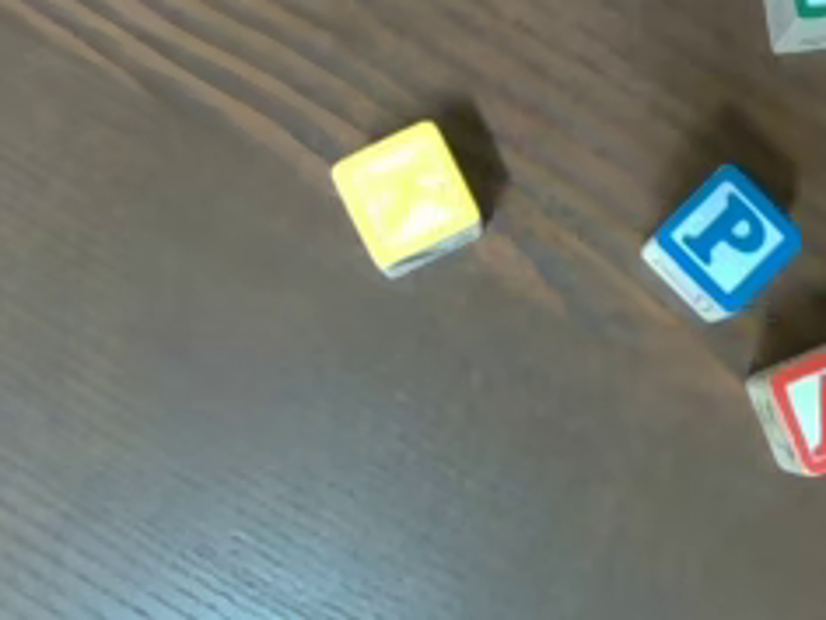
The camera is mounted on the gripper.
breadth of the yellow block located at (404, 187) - 3 centimeters.
